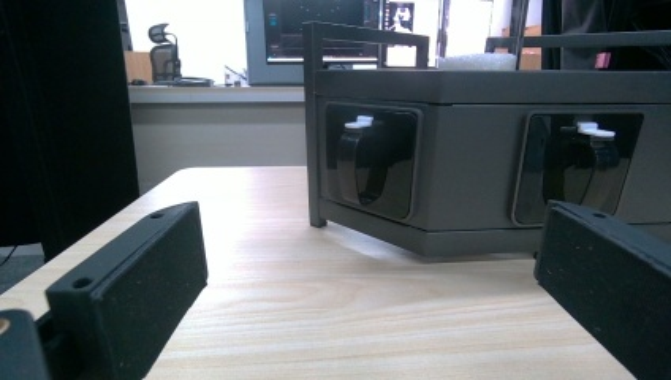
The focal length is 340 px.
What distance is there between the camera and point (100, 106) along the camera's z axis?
1.220 m

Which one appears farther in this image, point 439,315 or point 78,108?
point 78,108

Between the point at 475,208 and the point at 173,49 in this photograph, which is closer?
the point at 475,208

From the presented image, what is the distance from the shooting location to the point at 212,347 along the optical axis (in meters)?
0.184

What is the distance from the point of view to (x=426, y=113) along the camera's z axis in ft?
0.788

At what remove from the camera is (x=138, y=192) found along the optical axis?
52.32 inches

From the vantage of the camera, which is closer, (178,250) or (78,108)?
(178,250)

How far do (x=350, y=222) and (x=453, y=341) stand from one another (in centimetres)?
14.1

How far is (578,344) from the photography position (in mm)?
188

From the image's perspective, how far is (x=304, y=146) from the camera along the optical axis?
1.645m

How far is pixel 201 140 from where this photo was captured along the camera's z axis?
1579mm

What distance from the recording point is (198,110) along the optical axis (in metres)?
1.538

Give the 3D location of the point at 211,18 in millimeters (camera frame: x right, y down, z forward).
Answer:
(-944, -1315, 2604)

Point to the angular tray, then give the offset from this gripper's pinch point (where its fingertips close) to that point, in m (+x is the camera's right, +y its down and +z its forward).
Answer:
(475, 159), offset (0.092, -0.030, 0.135)

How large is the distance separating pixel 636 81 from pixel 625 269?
9.85 inches

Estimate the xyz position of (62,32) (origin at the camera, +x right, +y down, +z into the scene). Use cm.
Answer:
(-90.3, -52.4, 113.0)

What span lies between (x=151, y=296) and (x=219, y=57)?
2.947 meters

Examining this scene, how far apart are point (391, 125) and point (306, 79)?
9.3 centimetres
